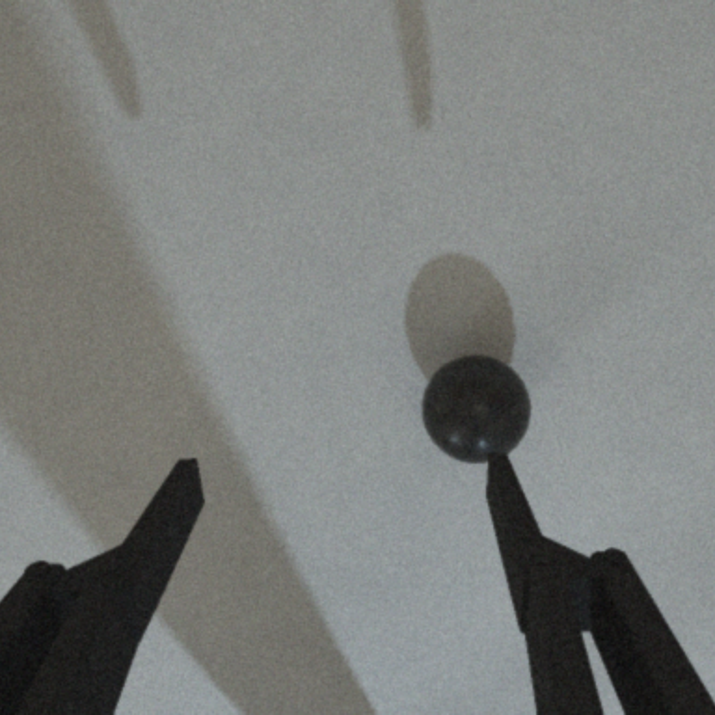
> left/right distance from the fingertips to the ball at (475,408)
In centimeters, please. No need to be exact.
4 cm right to line up with the ball at (475,408).
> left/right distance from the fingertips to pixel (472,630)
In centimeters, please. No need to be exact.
6 cm right to line up with pixel (472,630).
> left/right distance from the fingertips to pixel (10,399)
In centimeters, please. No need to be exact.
15 cm left to line up with pixel (10,399).
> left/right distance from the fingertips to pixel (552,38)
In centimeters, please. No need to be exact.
7 cm right to line up with pixel (552,38).
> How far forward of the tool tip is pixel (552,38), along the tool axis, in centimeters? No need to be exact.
Roughly 8 cm ahead of the tips.
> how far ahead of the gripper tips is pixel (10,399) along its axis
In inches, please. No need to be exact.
Close to 3 in.
